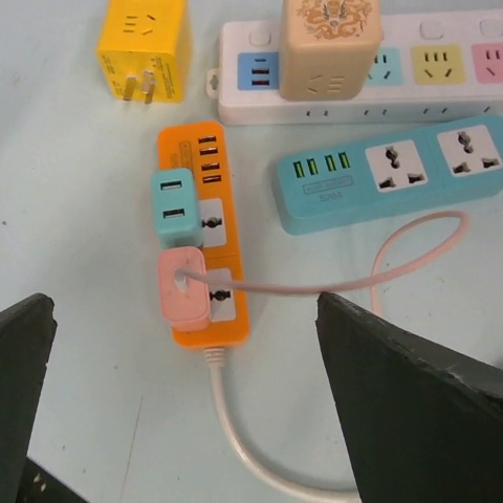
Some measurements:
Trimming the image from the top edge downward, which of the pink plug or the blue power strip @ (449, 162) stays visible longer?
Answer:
the pink plug
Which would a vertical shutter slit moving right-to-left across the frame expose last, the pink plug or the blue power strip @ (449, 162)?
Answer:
the pink plug
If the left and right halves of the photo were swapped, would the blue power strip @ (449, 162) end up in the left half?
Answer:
yes
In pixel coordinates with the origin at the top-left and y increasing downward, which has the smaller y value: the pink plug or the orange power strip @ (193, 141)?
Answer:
the orange power strip
